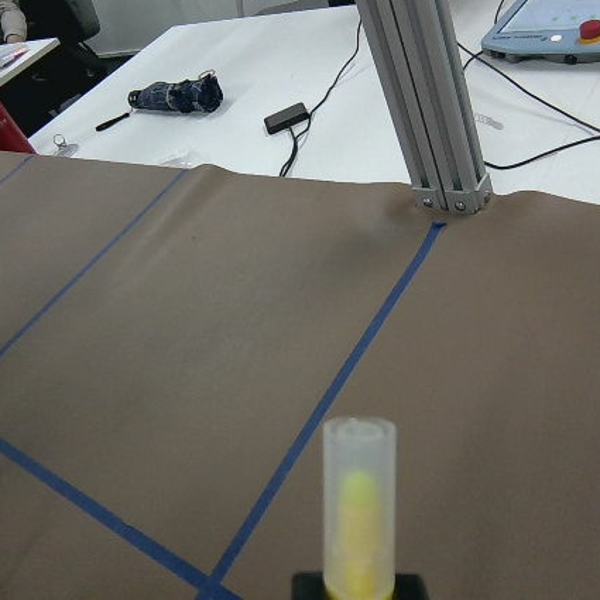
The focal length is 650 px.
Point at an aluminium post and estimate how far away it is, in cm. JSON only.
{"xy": [415, 64], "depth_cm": 50.9}
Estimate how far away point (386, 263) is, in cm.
58.9
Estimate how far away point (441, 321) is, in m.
0.515
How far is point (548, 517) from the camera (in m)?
0.377
